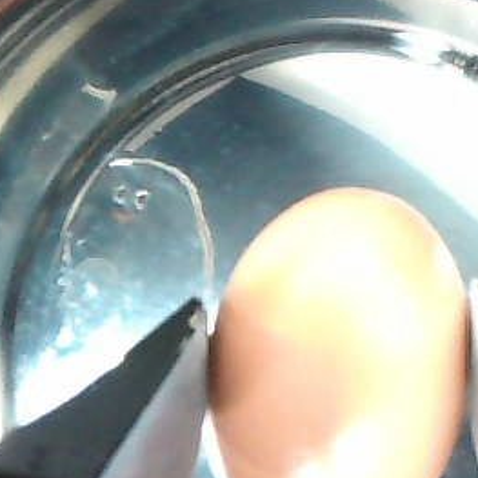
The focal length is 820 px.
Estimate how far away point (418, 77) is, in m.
0.179
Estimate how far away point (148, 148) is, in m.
0.181
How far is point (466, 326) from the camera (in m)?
0.118
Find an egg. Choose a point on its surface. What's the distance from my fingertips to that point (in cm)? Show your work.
Where the fingertips would meet: pixel (350, 320), depth ≈ 13.4 cm
Egg: pixel (338, 355), depth ≈ 10.5 cm
Ahead = object depth - fingertip depth = 10.5 - 13.4 = -2.9 cm
Right of the fingertips ≈ -0.1 cm
Down from the fingertips ≈ -0.1 cm
Distance = √(ahead² + right² + down²) = √((-2.9)² + (-0.1)² + (-0.1)²) = 2.9 cm
